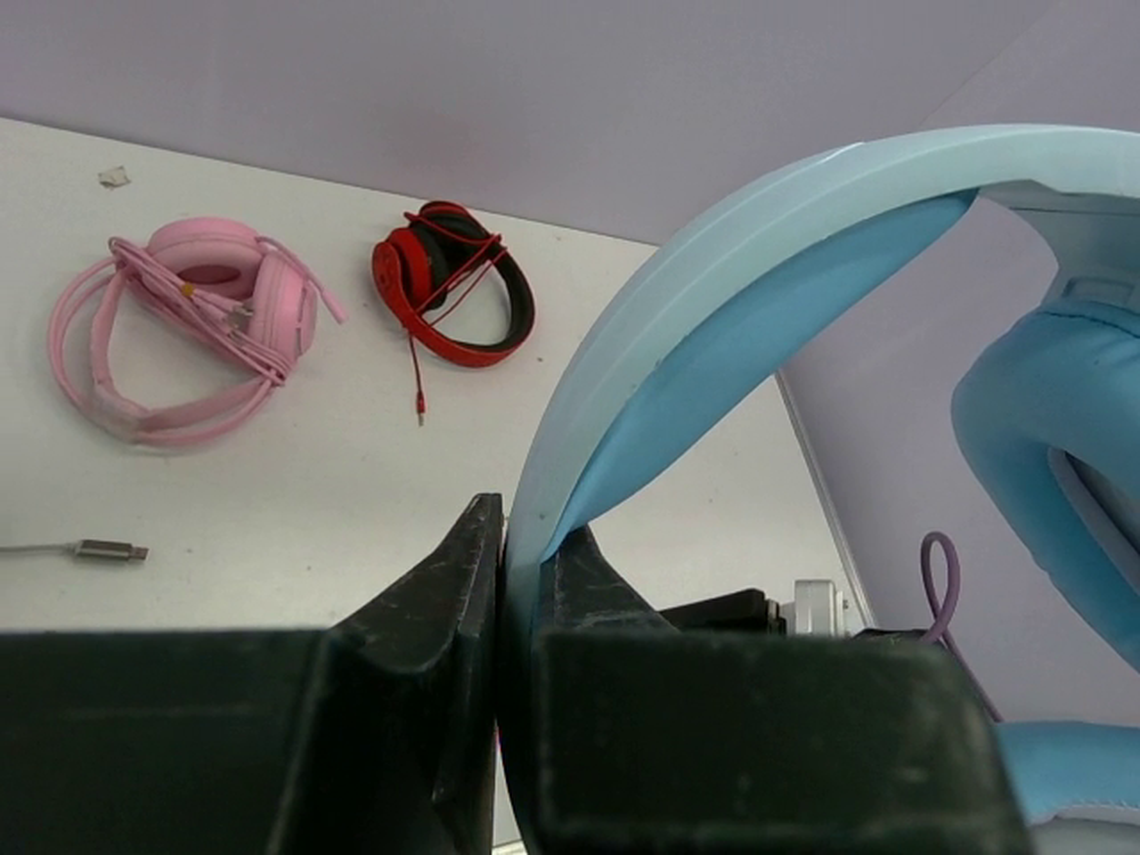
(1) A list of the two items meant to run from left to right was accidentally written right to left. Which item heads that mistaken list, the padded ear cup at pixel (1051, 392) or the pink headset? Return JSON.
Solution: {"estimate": "the padded ear cup"}
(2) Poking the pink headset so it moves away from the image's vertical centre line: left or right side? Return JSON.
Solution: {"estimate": "right"}
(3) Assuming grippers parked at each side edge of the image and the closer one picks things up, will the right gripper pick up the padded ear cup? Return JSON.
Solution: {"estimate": "yes"}
